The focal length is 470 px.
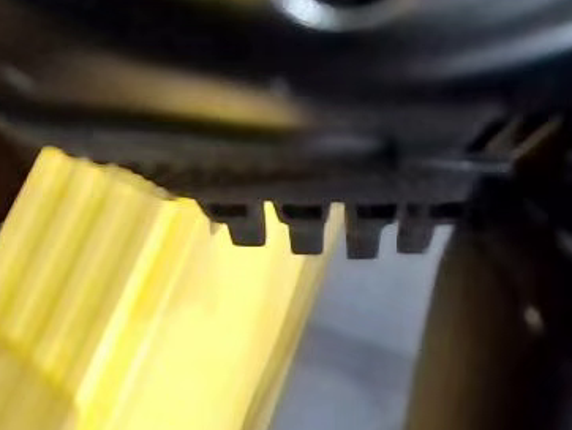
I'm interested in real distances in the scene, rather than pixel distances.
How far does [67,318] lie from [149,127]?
0.101 m

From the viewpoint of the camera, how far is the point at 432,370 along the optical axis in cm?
6.2

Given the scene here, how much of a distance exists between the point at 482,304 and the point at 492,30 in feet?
0.093

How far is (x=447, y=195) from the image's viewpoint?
6.5 cm

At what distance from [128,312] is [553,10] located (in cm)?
12.6

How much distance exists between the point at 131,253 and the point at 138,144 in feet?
0.280

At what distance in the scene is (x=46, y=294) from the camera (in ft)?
0.457

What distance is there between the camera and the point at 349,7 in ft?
0.157

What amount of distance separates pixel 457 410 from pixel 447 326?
0.036 ft

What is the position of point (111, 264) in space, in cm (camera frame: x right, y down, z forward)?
(-4.8, 1.5, 13.8)

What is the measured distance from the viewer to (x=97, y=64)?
5.2 cm

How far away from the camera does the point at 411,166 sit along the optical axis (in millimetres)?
58

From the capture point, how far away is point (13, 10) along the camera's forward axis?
50 millimetres

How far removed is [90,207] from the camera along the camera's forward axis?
0.467 feet

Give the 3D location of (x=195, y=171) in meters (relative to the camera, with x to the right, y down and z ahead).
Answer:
(-0.012, -0.005, 0.066)

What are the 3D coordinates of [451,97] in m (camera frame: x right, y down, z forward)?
(0.016, -0.011, 0.048)

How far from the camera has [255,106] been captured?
2.04 inches

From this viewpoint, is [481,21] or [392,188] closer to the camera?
[481,21]
